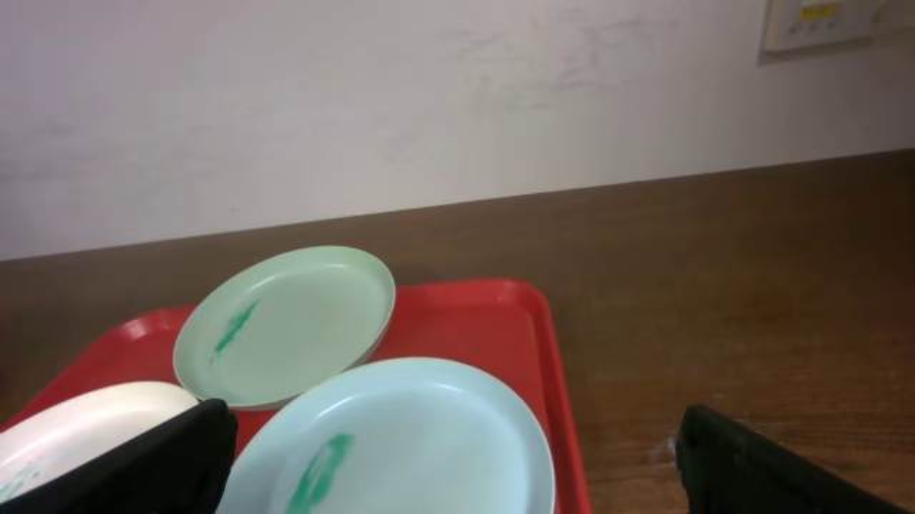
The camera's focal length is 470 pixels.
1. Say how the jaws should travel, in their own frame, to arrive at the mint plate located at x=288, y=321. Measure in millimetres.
Shift 152 mm left, 159 mm down and 285 mm forward.
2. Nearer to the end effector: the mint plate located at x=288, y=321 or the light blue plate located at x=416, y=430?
the light blue plate
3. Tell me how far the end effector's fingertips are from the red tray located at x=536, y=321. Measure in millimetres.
I estimate 289 mm.
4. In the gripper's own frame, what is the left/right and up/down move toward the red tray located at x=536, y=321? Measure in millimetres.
To line the gripper up with the red tray located at x=536, y=321 in its own frame, it should move 66 mm right and 133 mm down.
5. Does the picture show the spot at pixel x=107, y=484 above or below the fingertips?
In the picture, the spot at pixel x=107, y=484 is below the fingertips.
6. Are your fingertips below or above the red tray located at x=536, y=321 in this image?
The fingertips appear below the red tray located at x=536, y=321 in the image.
